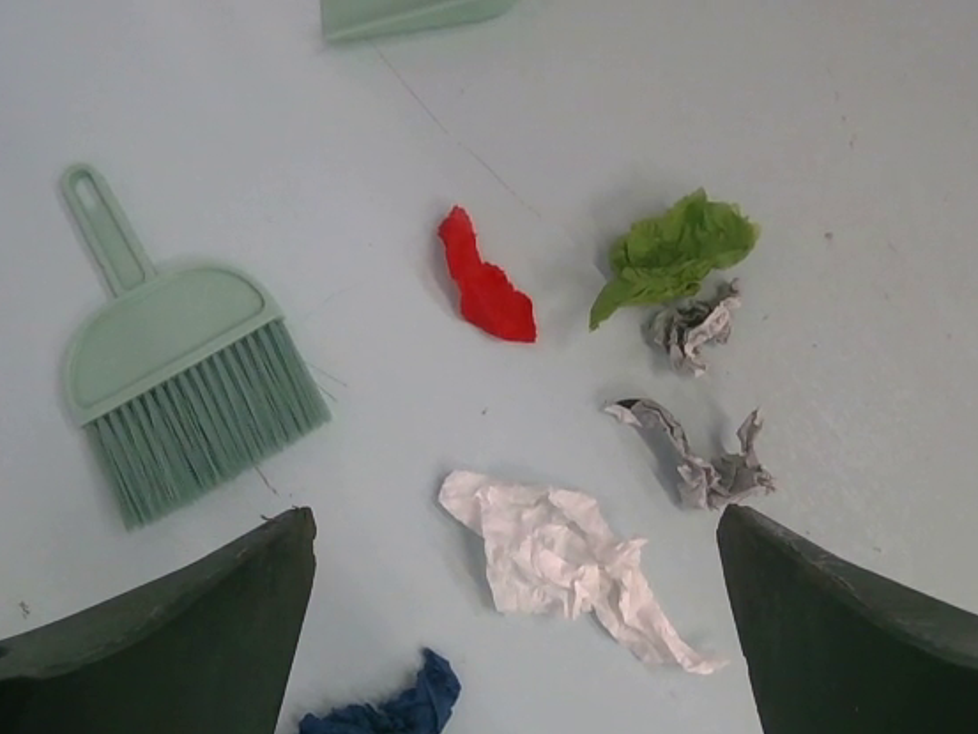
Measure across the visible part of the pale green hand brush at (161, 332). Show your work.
Real size ≈ 19.5 cm
Opposite edges: (79, 165), (232, 477)
Apparent size = √((232 - 79)² + (477 - 165)²) = 347 px
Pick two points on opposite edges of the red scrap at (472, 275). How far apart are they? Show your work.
Real size ≈ 7.6 cm
Opposite edges: (438, 229), (521, 342)
Apparent size = √((521 - 438)² + (342 - 229)²) = 140 px
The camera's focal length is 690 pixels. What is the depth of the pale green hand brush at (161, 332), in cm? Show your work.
Distance = focal length × real size / apparent size = 690 × 19.5 / 347 = 38.8 cm
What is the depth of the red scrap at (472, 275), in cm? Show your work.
Distance = focal length × real size / apparent size = 690 × 7.6 / 140 = 37.5 cm
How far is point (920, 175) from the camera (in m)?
0.394
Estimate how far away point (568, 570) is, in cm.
35.6
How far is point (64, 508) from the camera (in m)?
0.361
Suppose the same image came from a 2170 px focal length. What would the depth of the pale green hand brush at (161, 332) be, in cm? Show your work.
Distance = focal length × real size / apparent size = 2170 × 19.5 / 347 = 121.9 cm
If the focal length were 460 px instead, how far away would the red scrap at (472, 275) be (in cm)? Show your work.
Distance = focal length × real size / apparent size = 460 × 7.6 / 140 = 25.0 cm
